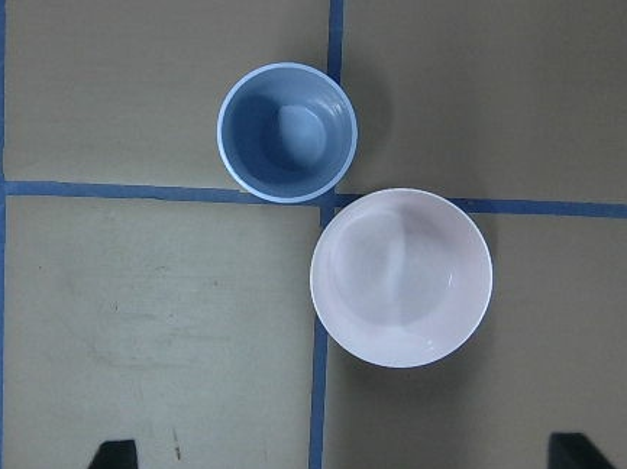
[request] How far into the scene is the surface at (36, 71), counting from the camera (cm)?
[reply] 47.0 cm
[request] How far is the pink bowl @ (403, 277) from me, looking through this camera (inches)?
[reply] 19.2 in
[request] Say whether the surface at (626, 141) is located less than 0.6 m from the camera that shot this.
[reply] yep
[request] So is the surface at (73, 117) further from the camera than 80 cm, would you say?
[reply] nope
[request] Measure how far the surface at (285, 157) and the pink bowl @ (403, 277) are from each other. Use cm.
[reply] 12.1 cm
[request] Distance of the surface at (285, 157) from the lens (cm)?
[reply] 47.9 cm
